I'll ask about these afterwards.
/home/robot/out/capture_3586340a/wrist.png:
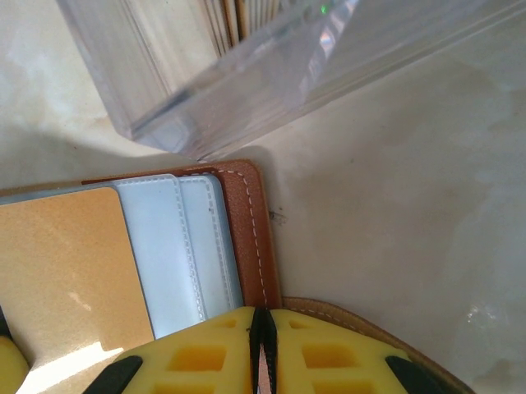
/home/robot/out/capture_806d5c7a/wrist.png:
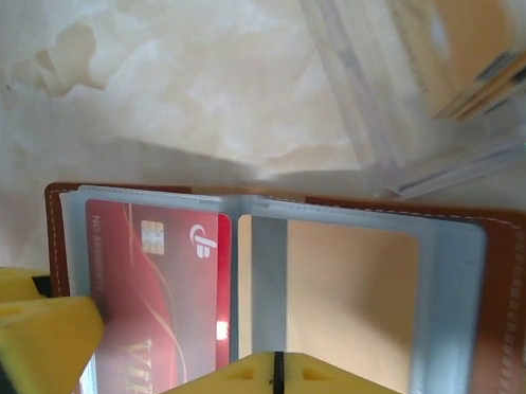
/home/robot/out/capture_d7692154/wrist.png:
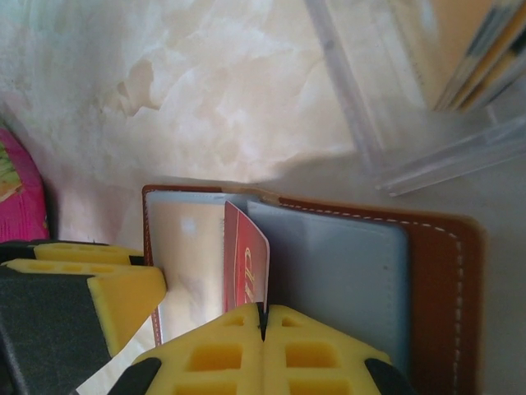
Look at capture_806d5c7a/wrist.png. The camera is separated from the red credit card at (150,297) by 14 centimetres.
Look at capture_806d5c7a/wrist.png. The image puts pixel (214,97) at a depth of 14 centimetres.
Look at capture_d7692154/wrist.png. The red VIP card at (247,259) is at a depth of 11 centimetres.
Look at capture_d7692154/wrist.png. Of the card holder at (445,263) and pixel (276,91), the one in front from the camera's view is the card holder at (445,263).
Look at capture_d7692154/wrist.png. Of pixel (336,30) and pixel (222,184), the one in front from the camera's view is pixel (336,30).
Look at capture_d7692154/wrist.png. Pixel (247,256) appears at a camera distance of 11 centimetres.
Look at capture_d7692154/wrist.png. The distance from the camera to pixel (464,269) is 8 centimetres.
